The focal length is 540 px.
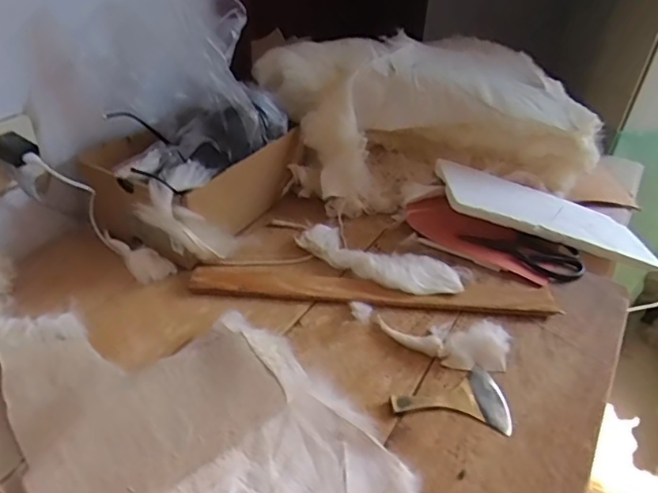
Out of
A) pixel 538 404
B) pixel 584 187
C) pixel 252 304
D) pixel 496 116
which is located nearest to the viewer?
pixel 538 404

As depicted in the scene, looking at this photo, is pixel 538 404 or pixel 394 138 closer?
pixel 538 404

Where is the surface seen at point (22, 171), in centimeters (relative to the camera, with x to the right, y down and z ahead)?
(-39.3, -9.7, 69.6)

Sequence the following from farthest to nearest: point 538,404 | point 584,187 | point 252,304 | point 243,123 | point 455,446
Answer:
1. point 584,187
2. point 243,123
3. point 252,304
4. point 538,404
5. point 455,446

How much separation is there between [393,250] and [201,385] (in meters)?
0.390

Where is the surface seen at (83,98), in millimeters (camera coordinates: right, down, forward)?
(-349, -211, 771)

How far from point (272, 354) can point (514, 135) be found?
62.0cm

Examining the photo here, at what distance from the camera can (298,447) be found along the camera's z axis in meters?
0.545

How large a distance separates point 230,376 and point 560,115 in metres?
0.745

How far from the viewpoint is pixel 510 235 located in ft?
2.777

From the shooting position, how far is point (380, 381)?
0.631 meters

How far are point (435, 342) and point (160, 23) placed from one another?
0.553 metres

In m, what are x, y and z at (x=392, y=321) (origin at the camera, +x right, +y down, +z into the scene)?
(0.084, 0.100, 0.711)

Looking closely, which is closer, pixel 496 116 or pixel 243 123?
pixel 243 123

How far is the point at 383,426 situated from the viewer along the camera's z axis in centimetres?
57.9

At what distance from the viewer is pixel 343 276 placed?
76.9 centimetres

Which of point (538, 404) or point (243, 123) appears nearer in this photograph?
point (538, 404)

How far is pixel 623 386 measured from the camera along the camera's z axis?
1.890 metres

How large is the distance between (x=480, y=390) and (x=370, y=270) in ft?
0.735

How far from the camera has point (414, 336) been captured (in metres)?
0.685

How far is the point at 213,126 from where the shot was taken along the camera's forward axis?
32.09 inches

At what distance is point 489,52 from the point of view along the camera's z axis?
42.79 inches

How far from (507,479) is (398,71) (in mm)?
656
